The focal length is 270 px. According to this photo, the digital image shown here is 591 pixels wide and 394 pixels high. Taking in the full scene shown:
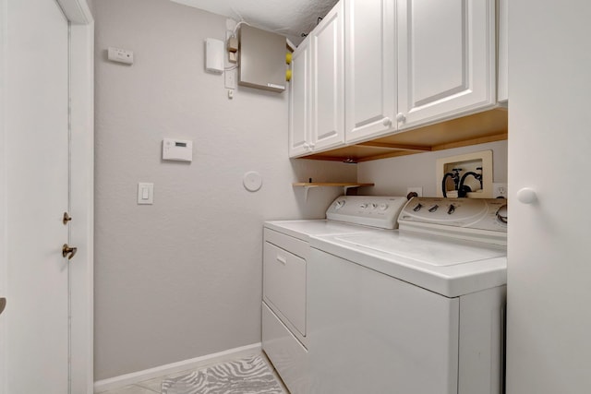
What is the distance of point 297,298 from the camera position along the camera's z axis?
58.4 inches

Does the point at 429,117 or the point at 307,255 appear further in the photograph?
the point at 307,255

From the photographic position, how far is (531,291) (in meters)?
0.67

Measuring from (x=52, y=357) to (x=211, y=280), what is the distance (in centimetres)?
87

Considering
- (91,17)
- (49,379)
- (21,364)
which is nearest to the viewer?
(21,364)

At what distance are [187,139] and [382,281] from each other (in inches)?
59.9

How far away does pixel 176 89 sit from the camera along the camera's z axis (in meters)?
1.78

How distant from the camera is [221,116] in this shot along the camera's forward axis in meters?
1.91

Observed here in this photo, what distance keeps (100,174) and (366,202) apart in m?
1.67

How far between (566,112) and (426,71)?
1.75 ft

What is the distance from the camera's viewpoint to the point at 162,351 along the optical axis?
5.80 ft

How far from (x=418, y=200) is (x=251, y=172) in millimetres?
1138

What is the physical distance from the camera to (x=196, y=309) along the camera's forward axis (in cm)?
185

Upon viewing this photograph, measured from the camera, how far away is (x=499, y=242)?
1.04 metres

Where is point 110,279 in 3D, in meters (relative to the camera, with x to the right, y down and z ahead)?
(-1.12, 0.50, 1.65)

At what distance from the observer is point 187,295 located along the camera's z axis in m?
1.83

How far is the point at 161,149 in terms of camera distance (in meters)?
1.75

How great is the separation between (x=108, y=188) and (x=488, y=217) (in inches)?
78.2

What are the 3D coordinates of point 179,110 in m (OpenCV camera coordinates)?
(-0.76, -0.57, 1.79)

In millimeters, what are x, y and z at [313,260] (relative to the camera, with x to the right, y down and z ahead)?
(86, 304, 1299)

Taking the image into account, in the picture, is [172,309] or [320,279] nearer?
[320,279]

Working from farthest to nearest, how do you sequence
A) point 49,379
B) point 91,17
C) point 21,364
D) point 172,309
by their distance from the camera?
point 172,309 → point 91,17 → point 49,379 → point 21,364

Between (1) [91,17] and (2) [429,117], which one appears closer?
(2) [429,117]
